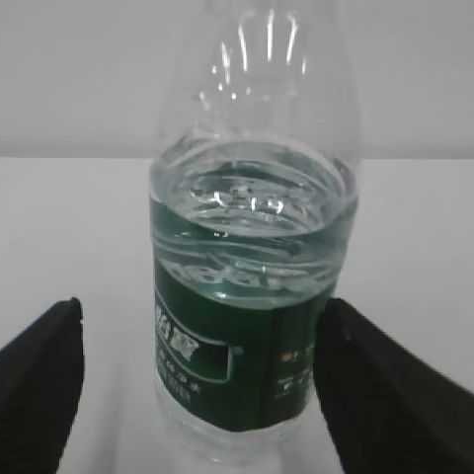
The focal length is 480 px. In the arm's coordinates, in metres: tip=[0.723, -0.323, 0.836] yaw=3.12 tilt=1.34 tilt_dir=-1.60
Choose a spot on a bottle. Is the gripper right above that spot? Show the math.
Bottle: pixel (253, 286)
Spot straight below the gripper: below the picture
Offset right in the picture ≈ 0.016 m
Offset up in the picture ≈ 0.010 m
Picture right, in the arm's axes = (cos(yaw), sin(yaw)) = (cos(3.12), sin(3.12)) = (-1.000, 0.022)
Picture up, in the arm's axes = (-sin(yaw), cos(yaw)) = (-0.022, -1.000)
Move = offset right × picture right + offset up × picture up = 0.016 × (-1.000, 0.022) + 0.010 × (-0.022, -1.000) = (-0.016, -0.010) m
New position = tip + move = (0.723, -0.323) + (-0.016, -0.010) = (0.707, -0.333) m
Length of the move = √((-0.016)² + (-0.010)²) = 0.019 m
Lined up (within 0.02 m)? 0.019 < 0.02, so yes
